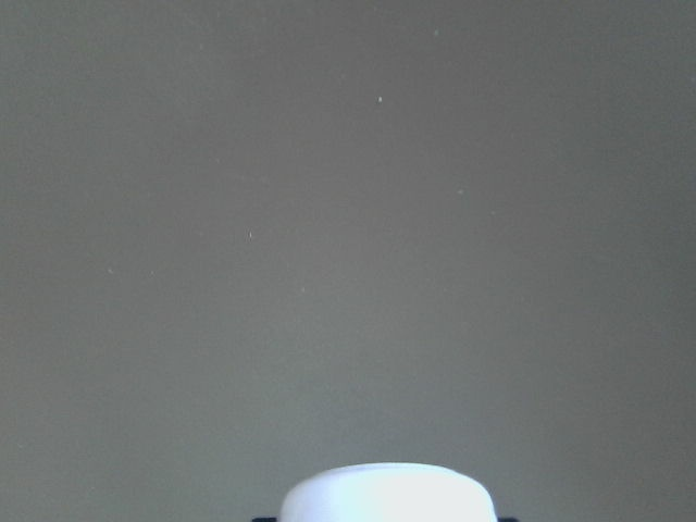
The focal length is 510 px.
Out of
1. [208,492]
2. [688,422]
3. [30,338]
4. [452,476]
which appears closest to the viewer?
[452,476]

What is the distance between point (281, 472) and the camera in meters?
0.378

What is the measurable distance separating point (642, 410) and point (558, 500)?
97 millimetres

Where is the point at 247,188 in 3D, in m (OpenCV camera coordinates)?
(-0.053, -0.039, 0.265)

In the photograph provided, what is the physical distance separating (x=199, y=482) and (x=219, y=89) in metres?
0.303

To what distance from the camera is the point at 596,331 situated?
28.1cm

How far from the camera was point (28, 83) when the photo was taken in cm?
25.1

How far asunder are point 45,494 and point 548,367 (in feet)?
1.397

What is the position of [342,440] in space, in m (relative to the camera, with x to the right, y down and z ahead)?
(-0.005, 0.123, 0.352)

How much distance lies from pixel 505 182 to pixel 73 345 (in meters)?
0.293

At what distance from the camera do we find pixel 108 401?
0.363 m

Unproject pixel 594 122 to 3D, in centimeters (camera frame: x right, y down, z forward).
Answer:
(11.0, -6.4, 22.7)

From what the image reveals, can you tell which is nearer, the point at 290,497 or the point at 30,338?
the point at 290,497

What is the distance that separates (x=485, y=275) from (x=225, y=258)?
145mm

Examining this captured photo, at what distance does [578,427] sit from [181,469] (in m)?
0.289

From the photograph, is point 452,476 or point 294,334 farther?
point 294,334

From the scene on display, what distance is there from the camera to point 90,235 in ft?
0.960

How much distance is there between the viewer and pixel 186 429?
14.44 inches

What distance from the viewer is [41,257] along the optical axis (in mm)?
305

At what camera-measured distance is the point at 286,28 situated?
8.79 inches

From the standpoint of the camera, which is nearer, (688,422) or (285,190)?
(285,190)

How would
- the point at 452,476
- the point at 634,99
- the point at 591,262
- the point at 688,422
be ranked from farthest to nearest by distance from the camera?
the point at 688,422 > the point at 591,262 > the point at 634,99 > the point at 452,476

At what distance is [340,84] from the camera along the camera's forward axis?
0.762 feet
